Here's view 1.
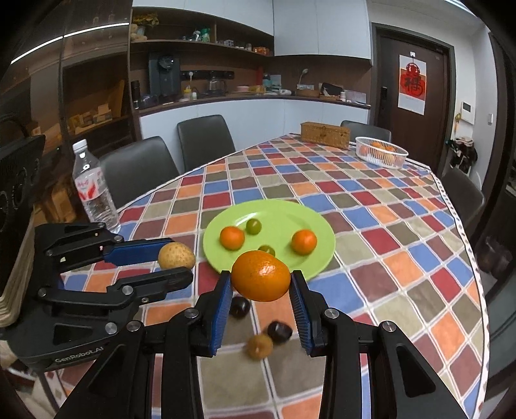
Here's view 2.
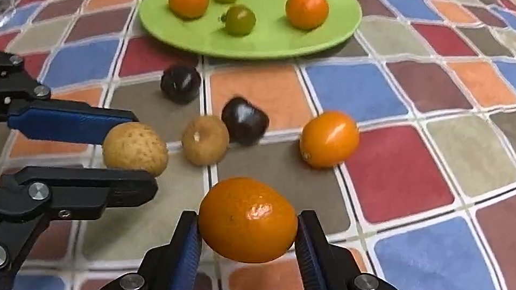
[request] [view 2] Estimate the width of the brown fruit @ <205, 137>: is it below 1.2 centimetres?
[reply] No
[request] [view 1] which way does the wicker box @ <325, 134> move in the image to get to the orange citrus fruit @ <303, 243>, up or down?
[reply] down
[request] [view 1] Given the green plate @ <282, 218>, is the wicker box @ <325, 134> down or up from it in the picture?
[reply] up
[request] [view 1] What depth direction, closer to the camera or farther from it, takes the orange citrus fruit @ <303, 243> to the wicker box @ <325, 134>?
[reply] farther
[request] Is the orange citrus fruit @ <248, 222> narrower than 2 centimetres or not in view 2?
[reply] No
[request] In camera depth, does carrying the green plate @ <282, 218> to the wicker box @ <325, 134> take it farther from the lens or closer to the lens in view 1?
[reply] farther
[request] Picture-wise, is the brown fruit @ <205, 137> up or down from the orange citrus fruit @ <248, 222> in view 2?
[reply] up
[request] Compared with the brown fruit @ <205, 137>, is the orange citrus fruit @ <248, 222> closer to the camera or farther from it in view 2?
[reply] closer
